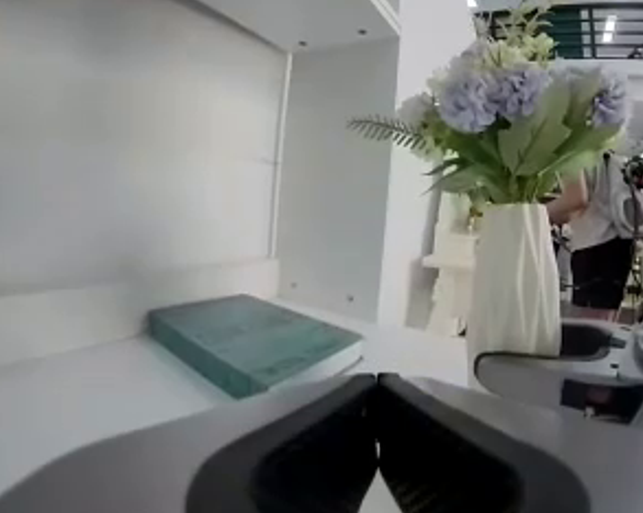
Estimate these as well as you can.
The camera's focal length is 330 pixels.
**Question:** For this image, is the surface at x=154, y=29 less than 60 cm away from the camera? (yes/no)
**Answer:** Yes

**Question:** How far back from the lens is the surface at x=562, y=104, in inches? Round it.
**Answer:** 6 in

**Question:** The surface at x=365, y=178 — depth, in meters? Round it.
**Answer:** 0.51 m

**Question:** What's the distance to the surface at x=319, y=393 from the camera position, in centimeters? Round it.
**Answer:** 9 cm

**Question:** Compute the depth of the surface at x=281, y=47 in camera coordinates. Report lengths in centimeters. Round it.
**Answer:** 49 cm

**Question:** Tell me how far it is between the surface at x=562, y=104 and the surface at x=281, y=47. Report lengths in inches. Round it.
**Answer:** 19 in

